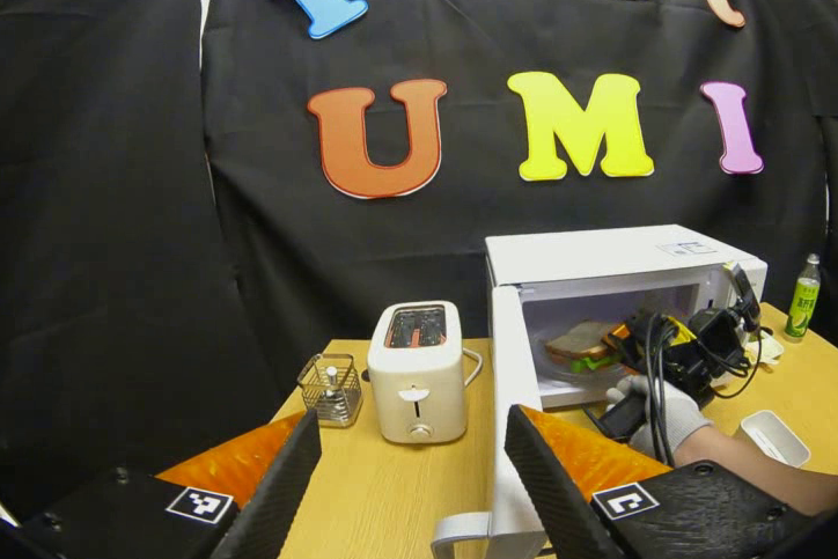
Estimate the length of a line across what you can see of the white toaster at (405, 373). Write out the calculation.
Physical size ≈ 11.2 cm
Edge pixels: (368, 375), (463, 371)
Size in pixels = √((463 - 368)² + (375 - 371)²) = 95 px
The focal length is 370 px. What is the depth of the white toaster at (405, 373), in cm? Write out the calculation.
Depth = focal length · physical size / size in pixels = 370 · 11.2 / 95 = 43.6 cm
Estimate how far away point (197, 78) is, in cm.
61.9
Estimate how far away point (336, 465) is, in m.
0.409
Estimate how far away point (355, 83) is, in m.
0.727
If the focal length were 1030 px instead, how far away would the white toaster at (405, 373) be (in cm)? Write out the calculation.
Depth = focal length · physical size / size in pixels = 1030 · 11.2 / 95 = 121.4 cm
